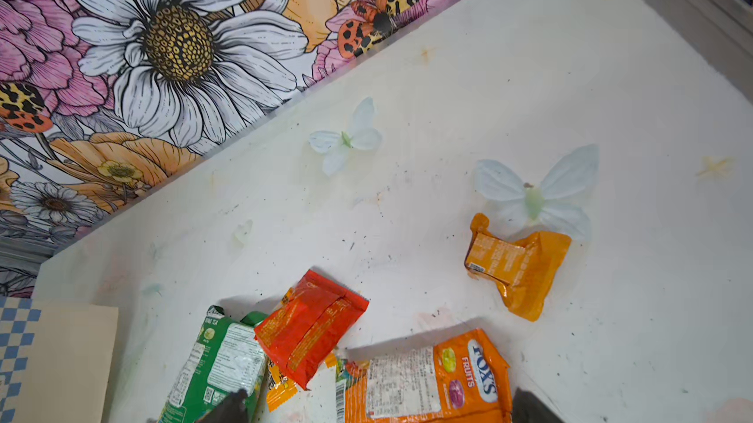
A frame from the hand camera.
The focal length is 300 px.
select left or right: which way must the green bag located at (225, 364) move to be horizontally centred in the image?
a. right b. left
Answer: a. right
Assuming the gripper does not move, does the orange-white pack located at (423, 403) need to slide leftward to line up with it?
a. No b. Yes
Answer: b. Yes
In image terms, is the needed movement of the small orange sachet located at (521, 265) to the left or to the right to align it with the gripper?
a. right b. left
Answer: b. left
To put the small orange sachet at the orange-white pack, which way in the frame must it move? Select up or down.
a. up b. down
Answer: b. down
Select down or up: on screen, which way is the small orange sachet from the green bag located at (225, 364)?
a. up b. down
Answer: a. up
